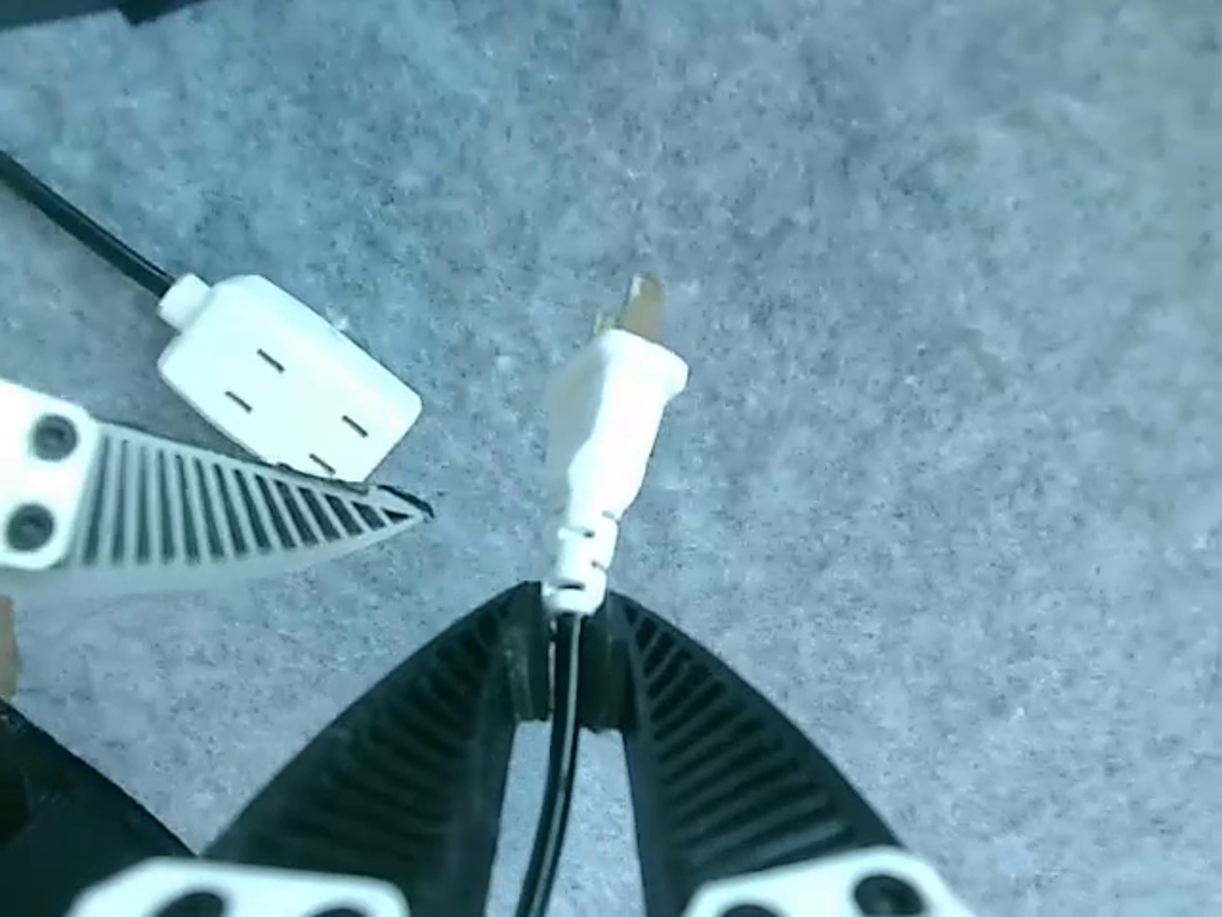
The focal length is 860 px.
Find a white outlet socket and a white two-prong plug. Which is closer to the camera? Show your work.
White outlet socket: pixel (289, 373), depth ≈ 18.6 cm
White two-prong plug: pixel (611, 409), depth ≈ 12.3 cm
Comparison: 12.3 < 18.6
Closer to the camera: white two-prong plug
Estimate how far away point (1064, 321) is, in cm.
20.6
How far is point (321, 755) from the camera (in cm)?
9.0
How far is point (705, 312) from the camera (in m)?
0.20
